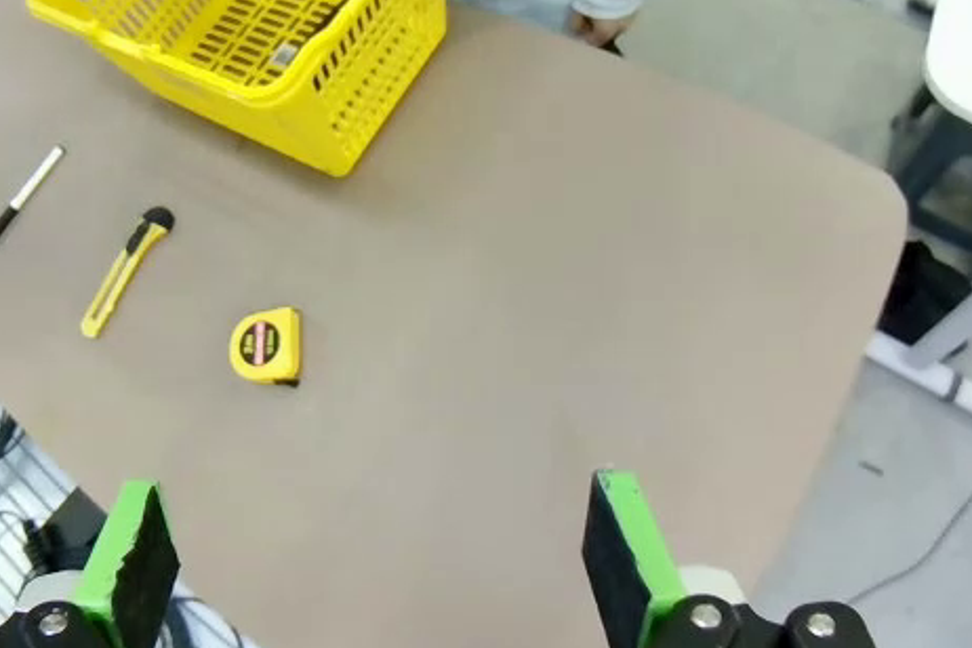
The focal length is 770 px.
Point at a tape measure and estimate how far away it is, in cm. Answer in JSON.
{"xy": [266, 346], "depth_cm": 62.3}
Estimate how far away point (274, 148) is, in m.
0.69
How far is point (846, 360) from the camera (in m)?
0.52
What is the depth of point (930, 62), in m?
0.60
